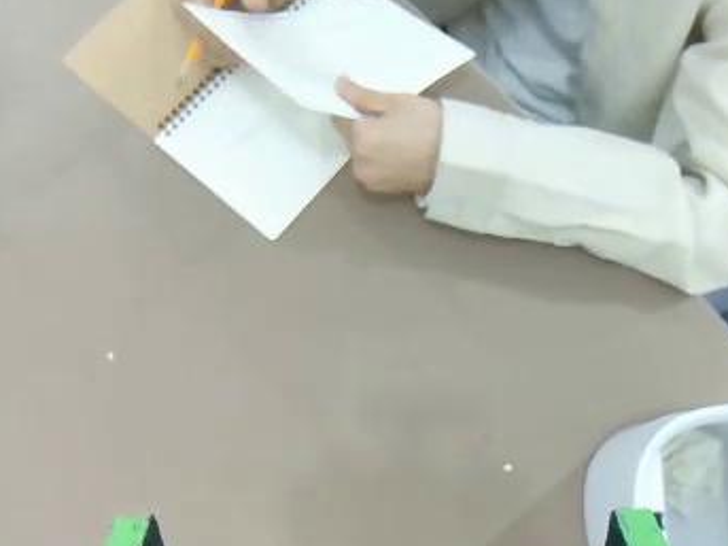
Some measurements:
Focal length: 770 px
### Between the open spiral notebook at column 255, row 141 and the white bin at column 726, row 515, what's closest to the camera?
the white bin

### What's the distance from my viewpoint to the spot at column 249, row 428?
57.8 cm

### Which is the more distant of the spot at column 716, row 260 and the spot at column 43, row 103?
the spot at column 43, row 103

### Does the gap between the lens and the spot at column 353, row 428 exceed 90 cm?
nope

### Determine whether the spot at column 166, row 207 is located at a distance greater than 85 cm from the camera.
nope

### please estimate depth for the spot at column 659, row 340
58.1 cm

